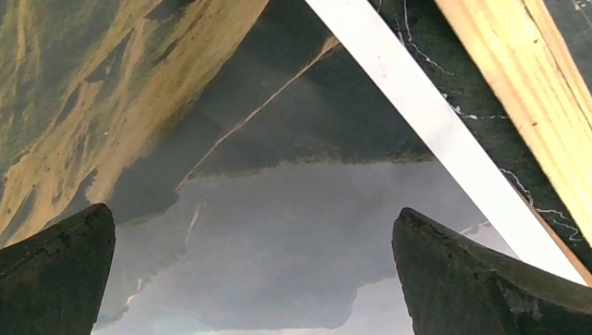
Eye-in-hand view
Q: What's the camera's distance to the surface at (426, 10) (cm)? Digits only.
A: 12.6
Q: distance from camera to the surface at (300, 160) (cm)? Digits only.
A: 15.6
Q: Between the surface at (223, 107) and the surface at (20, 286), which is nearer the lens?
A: surface at (20, 286)
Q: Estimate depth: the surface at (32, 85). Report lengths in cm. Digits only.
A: 14.3
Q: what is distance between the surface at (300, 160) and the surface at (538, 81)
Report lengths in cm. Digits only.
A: 7.2
